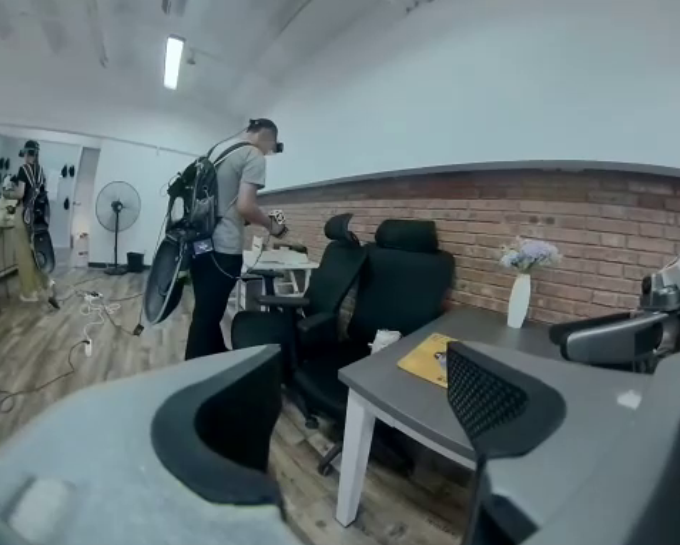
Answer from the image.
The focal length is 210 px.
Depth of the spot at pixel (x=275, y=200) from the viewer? Approximately 250 cm.
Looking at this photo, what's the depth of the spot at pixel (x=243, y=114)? Approximately 318 cm.
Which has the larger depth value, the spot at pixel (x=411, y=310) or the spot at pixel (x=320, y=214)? The spot at pixel (x=320, y=214).
